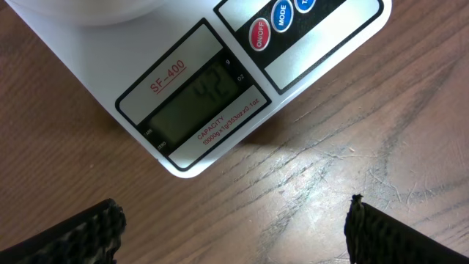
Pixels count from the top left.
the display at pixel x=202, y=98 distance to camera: 0.130 m.
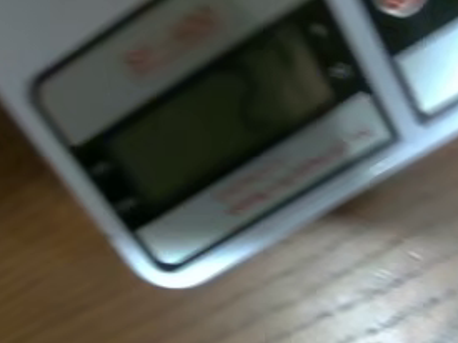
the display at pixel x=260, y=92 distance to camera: 0.123 m.
